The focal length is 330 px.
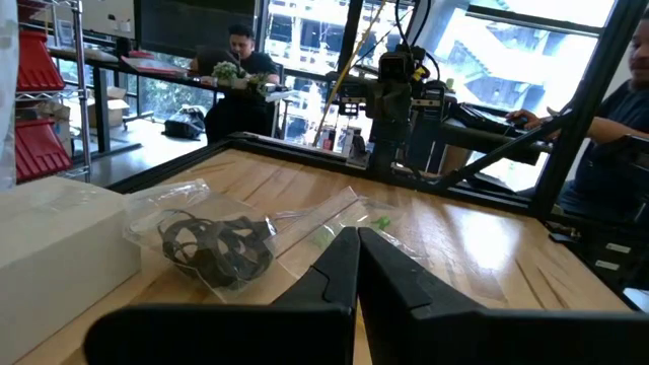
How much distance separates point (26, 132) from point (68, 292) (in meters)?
1.710

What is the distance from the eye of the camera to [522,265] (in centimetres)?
51.8

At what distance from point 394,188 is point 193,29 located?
2765mm

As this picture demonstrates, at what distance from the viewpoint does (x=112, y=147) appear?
3156 mm

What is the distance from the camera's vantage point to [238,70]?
2.518m

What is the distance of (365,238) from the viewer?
0.093 meters

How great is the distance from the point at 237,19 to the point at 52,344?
9.762 ft

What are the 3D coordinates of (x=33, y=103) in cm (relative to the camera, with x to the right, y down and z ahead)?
(-130.7, -36.4, 144.5)

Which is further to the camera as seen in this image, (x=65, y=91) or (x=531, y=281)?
(x=65, y=91)

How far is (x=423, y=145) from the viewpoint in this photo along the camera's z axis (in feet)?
4.055

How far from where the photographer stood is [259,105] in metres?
2.583

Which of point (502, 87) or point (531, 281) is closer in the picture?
point (531, 281)

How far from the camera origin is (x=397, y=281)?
0.242 ft

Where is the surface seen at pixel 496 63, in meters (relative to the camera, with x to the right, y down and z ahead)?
(1.382, -1.003, 2.669)

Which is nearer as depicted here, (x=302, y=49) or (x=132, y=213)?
(x=132, y=213)

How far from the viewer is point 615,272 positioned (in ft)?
2.583

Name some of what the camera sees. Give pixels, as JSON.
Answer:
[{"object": "table", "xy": [208, 187]}]

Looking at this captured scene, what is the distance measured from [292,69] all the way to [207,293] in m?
2.799
